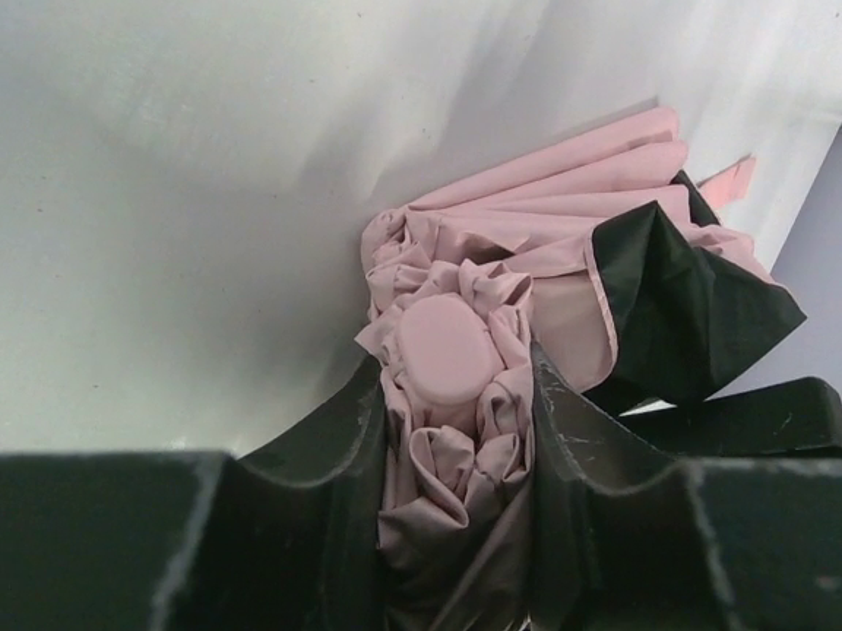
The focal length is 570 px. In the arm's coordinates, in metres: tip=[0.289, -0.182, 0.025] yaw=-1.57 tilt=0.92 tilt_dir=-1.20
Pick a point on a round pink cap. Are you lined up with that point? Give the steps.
Round pink cap: pixel (439, 352)
Where the gripper would land if lowered straight down: (402, 315)
Gap right in the image ≈ -0.023 m, ignoring height (the point only appears right of the landing spot because of the viewpoint)
Gap up in the image ≈ 0.021 m, ignoring height (the point only appears below the landing spot because of the viewpoint)
Image right, in the arm's axes = (cos(yaw), sin(yaw)) = (cos(-1.57), sin(-1.57)) = (0.001, -1.000)
Image up, in the arm's axes = (-sin(yaw), cos(yaw)) = (1.000, 0.001)
Move = gap right × image right + gap up × image up = -0.023 × (0.001, -1.000) + 0.021 × (1.000, 0.001) = (0.021, 0.023) m
New position = tip + move = (0.289, -0.182) + (0.021, 0.023) = (0.310, -0.159) m
Length of the move = √(0.021² + 0.023²) = 0.031 m
Lined up (within 0.02 m)? 0.031 ≥ 0.02, so no
